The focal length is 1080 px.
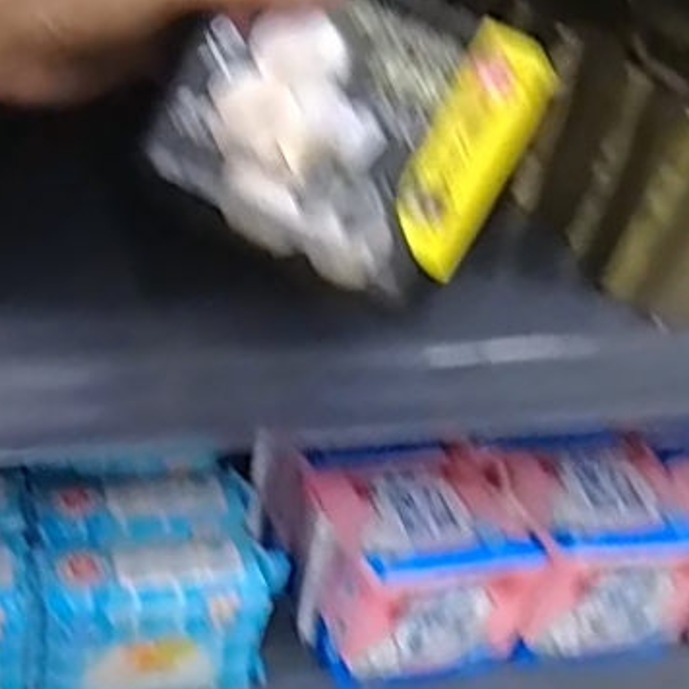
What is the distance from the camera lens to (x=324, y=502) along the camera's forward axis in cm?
59.4

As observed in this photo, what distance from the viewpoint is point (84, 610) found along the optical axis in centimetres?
50.0

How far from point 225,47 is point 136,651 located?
0.311m

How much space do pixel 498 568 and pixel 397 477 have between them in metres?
0.073

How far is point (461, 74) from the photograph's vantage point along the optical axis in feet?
1.141

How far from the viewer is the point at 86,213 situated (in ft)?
1.514

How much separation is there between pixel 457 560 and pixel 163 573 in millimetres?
152

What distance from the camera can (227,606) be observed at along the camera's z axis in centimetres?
52.3

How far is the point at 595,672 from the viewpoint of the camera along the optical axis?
64.8cm

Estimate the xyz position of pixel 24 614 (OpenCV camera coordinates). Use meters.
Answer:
(-0.153, 0.129, 0.497)

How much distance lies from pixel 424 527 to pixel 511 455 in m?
0.092

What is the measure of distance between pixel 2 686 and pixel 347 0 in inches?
14.55

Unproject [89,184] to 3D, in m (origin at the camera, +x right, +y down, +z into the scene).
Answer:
(-0.110, -0.069, 0.454)

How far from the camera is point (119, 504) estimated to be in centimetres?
56.0

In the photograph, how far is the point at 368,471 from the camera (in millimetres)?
609

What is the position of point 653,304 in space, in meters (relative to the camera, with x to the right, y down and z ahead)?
(0.130, -0.017, 0.491)

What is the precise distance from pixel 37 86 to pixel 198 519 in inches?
10.74

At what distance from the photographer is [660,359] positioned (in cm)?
51.0
